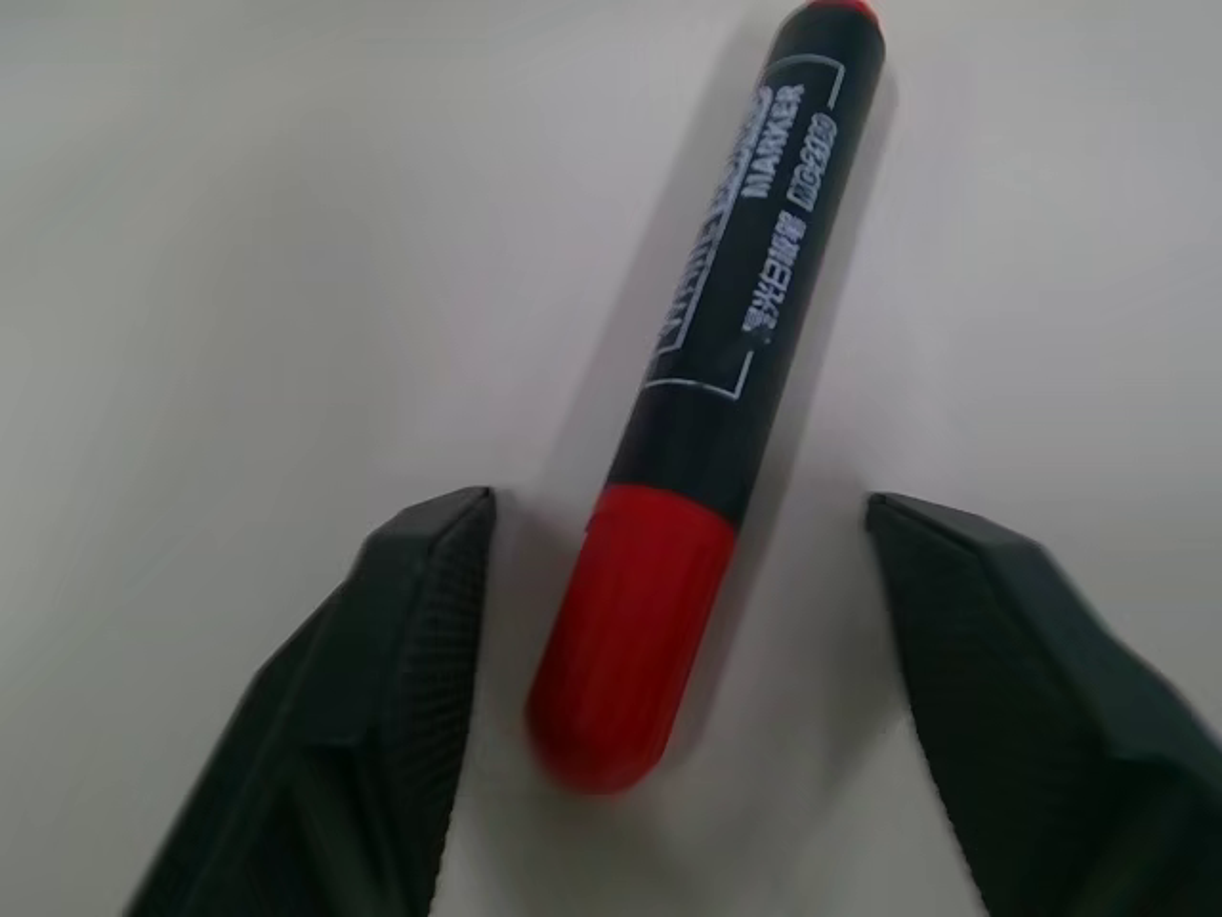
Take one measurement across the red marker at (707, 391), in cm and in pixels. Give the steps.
True size ≈ 1.7 cm
Endpoints: (647, 370), (773, 414)
Size in pixels = √((773 − 647)² + (414 − 370)²) = 133 px
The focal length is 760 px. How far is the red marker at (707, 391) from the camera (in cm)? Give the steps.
Distance = focal length × true size / size in pixels = 760 × 1.7 / 133 = 9.7 cm
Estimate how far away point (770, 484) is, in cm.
11.0
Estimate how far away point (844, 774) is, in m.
0.09
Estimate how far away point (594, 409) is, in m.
0.12
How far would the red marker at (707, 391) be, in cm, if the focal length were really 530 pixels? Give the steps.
Distance = focal length × true size / size in pixels = 530 × 1.7 / 133 = 6.8 cm
